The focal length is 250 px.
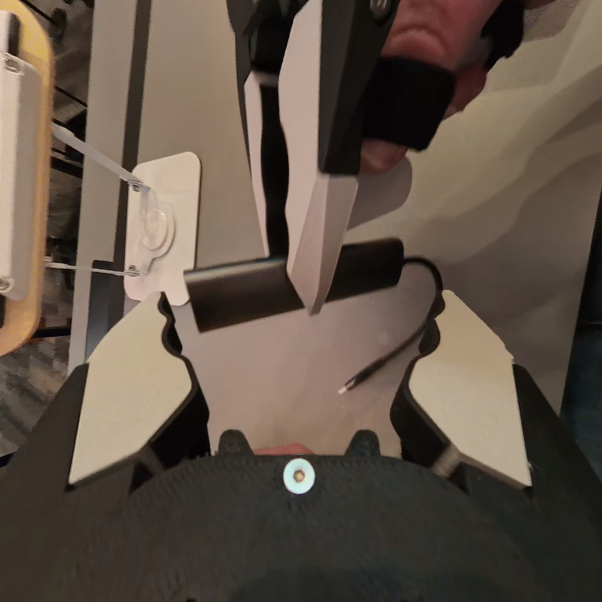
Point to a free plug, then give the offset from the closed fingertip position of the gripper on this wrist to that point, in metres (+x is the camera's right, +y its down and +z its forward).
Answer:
[345, 387], offset (0.046, 0.101, 0.122)

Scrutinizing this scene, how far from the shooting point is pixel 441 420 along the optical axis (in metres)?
0.062

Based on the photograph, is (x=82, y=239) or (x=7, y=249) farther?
(x=82, y=239)

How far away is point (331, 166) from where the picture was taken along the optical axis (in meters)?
0.074

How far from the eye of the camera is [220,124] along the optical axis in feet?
1.135

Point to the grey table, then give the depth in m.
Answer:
(293, 374), 0.294 m

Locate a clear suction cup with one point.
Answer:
(163,228)

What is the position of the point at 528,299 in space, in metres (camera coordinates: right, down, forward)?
(0.180, -0.001, 0.200)

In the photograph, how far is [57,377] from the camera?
2.024 meters

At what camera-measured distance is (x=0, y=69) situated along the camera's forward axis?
216 mm

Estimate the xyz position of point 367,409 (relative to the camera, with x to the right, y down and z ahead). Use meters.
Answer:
(0.067, 0.110, 0.255)

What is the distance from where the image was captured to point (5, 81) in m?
0.216

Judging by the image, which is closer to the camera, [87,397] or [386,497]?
[386,497]

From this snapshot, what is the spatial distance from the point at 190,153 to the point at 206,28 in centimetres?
17.5

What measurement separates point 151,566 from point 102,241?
23.16 inches

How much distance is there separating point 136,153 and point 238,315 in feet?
1.591

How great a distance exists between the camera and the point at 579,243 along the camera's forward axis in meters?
0.186

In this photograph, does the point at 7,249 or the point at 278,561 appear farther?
the point at 7,249

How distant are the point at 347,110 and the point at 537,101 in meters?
0.243

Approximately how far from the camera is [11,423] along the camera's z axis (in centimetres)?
244.7
